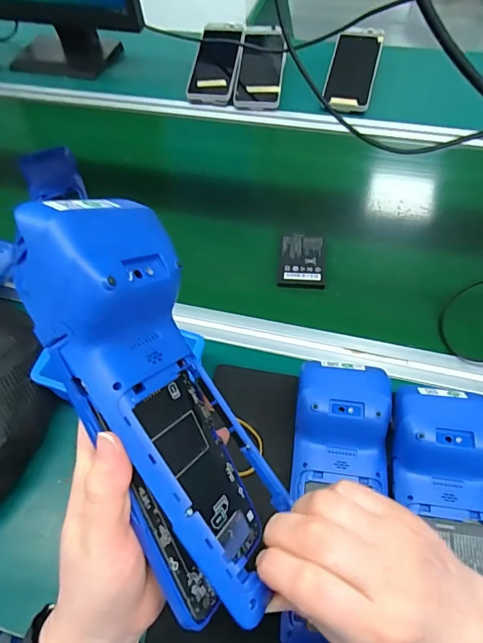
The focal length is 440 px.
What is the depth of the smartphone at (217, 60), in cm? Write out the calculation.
Edge pixels: (223, 25), (208, 104)
Physical span across the view ≈ 15.0 cm
Span in pixels = √((223 − 208)² + (104 − 25)²) = 80 px
Depth = focal length × physical span / span in pixels = 440 × 15.0 / 80 = 82.5 cm
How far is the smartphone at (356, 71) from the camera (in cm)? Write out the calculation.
Edge pixels: (361, 29), (341, 112)
Physical span across the view ≈ 15.2 cm
Span in pixels = √((361 − 341)² + (112 − 29)²) = 85 px
Depth = focal length × physical span / span in pixels = 440 × 15.2 / 85 = 78.7 cm
